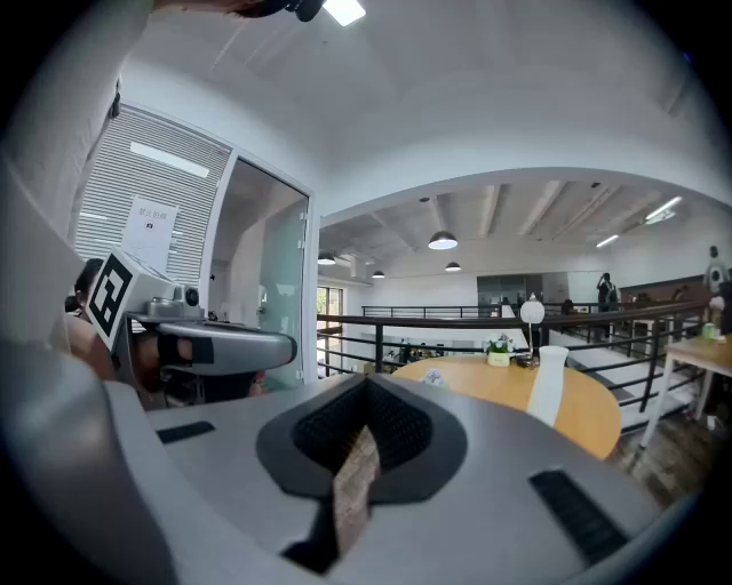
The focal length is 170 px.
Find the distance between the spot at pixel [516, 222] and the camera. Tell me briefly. It's roughly 4.0 metres from the lens.
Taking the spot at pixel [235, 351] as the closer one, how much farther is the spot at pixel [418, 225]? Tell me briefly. It's 4.5 metres farther away.
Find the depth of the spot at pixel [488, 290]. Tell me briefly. Around 5.3 metres.
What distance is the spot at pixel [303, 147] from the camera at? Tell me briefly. It's about 1.6 metres away.
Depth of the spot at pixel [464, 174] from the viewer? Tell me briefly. Close to 1.1 metres.
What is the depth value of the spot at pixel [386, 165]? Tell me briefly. I'd estimate 1.5 metres.
